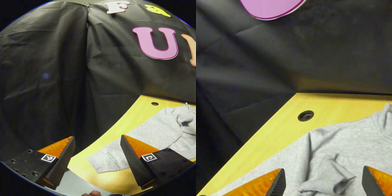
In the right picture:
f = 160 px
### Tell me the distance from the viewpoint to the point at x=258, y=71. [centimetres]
~56.4 cm

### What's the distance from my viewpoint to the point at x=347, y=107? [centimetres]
~44.9 cm

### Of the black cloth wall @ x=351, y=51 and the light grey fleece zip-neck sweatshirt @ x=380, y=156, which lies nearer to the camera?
the light grey fleece zip-neck sweatshirt

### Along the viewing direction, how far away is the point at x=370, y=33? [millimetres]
~303 mm

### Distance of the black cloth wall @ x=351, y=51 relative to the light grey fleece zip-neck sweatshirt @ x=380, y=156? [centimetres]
~29.7 cm

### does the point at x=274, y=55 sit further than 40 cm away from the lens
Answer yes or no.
yes

